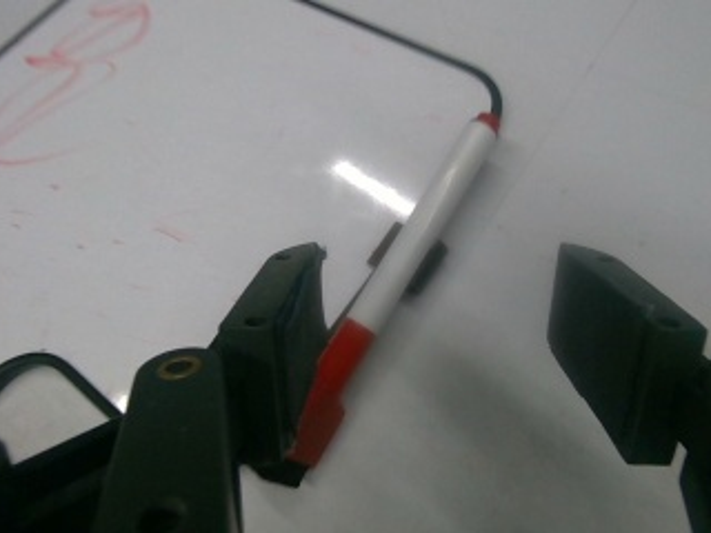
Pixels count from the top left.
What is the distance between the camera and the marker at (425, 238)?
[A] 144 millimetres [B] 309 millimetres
[A] 144 millimetres
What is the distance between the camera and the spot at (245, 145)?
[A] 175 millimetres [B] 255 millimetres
[A] 175 millimetres
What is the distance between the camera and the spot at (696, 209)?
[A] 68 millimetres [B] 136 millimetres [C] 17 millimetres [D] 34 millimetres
[B] 136 millimetres
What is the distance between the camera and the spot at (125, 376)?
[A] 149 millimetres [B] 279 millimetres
[A] 149 millimetres
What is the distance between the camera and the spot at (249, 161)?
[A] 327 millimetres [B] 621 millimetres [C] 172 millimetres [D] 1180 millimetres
[C] 172 millimetres
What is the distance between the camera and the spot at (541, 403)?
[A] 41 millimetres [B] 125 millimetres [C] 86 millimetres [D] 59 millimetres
[B] 125 millimetres
